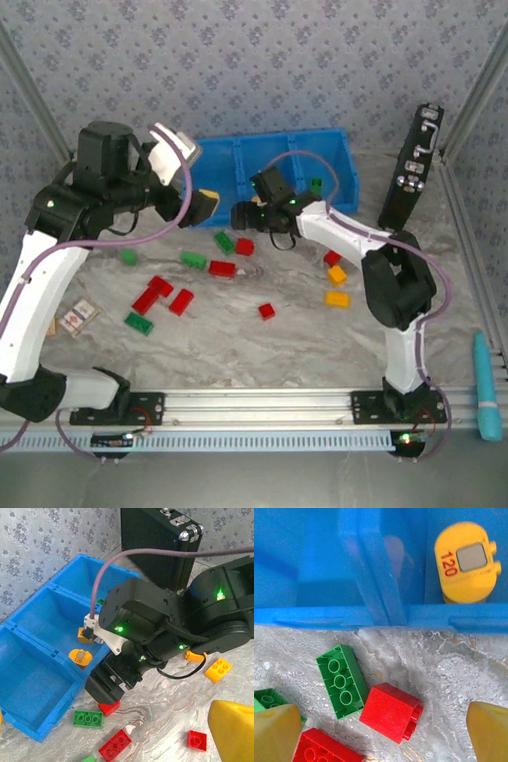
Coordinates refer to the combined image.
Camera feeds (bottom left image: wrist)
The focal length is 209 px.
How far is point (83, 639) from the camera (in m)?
0.565
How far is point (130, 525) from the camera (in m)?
0.638
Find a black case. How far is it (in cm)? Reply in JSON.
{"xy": [161, 534], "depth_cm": 52.0}
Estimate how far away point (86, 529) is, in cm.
67.2
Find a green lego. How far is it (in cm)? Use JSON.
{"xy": [89, 719], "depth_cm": 45.6}
